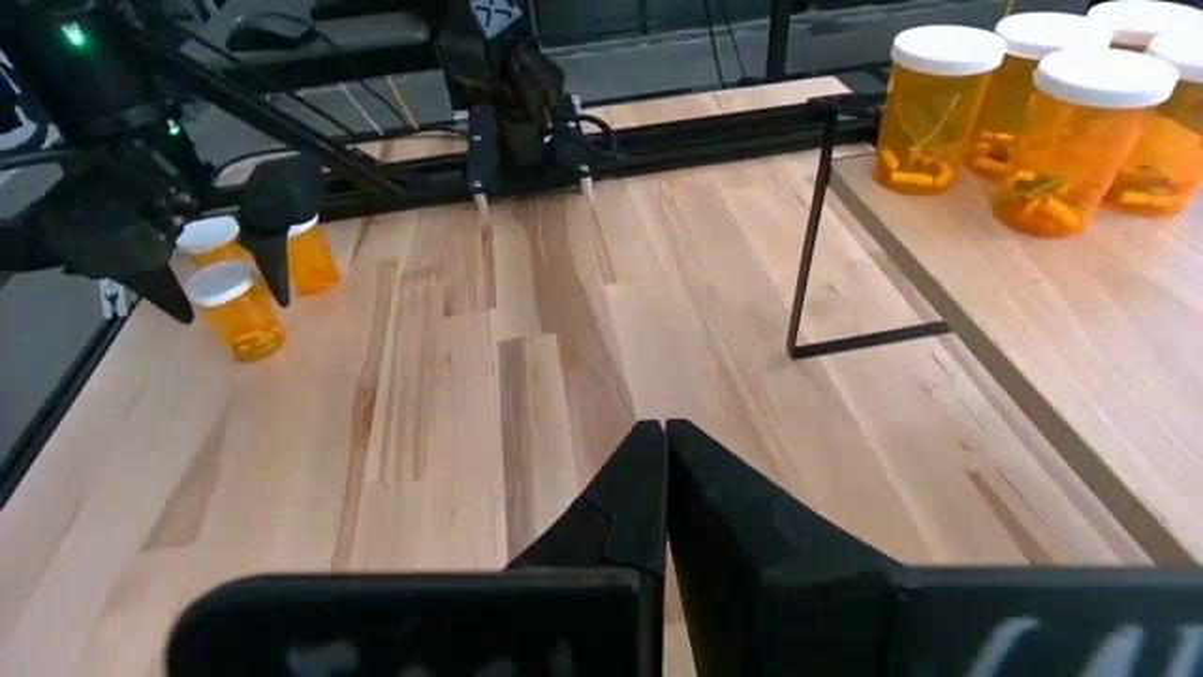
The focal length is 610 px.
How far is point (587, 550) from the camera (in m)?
0.06
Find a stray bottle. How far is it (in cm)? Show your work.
Position in the image: (228, 294)
Endpoints: (208, 265), (268, 354)
Span in pixels = sqrt((268 - 208)^2 + (354 - 265)^2) = 107 px
Actual span: about 7.6 cm
Depth = focal length * actual span / span in pixels = 610 * 7.6 / 107 = 43.3 cm
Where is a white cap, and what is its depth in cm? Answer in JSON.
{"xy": [937, 49], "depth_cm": 26.0}
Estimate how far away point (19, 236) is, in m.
0.34
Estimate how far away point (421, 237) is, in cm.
57.0
